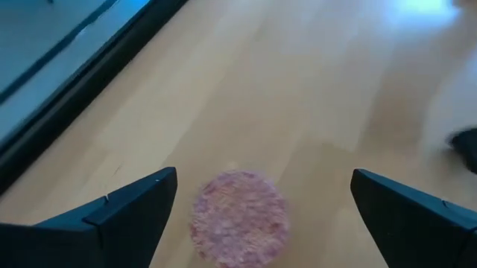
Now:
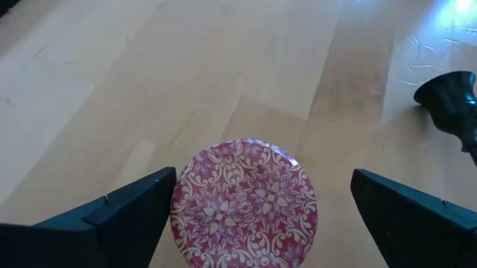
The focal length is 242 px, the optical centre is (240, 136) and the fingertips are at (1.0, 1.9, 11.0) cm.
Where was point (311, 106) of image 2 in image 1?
[358, 139]
